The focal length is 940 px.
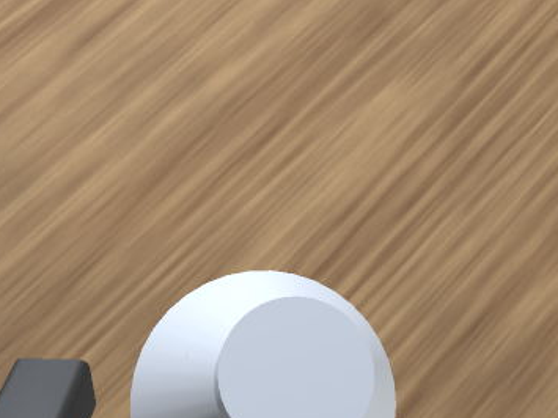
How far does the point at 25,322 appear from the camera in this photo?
1.109 feet

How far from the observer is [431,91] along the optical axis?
1.265 feet

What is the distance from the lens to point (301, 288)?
22.4 centimetres

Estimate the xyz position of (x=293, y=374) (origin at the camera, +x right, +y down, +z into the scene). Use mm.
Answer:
(3, 31, 176)

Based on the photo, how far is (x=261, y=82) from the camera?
1.237ft

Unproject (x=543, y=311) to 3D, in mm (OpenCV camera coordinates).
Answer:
(105, 41, 364)

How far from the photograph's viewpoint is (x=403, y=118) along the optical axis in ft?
1.248

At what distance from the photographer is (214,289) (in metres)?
0.225

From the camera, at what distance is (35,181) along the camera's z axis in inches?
13.92

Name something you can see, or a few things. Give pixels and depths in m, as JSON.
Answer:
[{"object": "bottle", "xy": [267, 399], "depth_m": 0.174}]

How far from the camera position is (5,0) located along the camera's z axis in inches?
14.69
